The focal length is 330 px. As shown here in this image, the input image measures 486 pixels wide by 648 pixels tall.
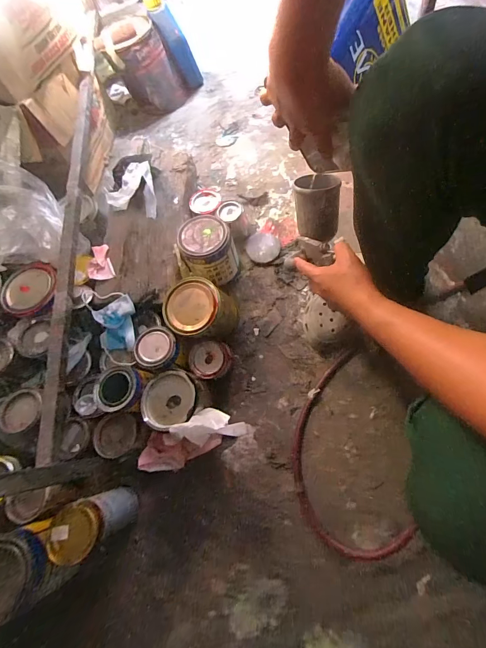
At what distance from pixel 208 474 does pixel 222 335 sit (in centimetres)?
24.9

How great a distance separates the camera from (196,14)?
1.236 meters

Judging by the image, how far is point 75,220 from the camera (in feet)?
2.174

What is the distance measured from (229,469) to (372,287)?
16.95 inches

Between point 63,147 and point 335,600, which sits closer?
point 335,600

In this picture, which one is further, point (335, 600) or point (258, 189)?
point (258, 189)

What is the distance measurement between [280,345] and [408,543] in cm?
37.8

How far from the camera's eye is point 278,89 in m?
0.301

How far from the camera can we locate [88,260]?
0.686 meters

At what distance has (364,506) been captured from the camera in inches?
23.20

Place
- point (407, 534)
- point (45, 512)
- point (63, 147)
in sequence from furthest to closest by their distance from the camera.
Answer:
point (63, 147)
point (45, 512)
point (407, 534)

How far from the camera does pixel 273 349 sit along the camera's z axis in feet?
2.272

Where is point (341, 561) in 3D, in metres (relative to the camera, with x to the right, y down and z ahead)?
(0.167, 0.371, 0.574)

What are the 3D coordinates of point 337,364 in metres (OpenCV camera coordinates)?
(0.198, 0.074, 0.664)

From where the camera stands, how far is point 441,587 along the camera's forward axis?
53.1cm

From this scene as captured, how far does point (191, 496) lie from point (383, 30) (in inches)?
31.26

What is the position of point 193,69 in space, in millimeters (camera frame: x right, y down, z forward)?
(-151, -801, 933)

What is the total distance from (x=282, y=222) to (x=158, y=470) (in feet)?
1.861

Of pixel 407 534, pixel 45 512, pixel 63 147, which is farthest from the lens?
pixel 63 147

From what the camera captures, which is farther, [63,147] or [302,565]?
[63,147]

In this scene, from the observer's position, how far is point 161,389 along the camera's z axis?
0.597 metres

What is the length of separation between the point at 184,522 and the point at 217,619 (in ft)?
0.456

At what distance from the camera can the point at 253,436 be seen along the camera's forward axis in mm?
657
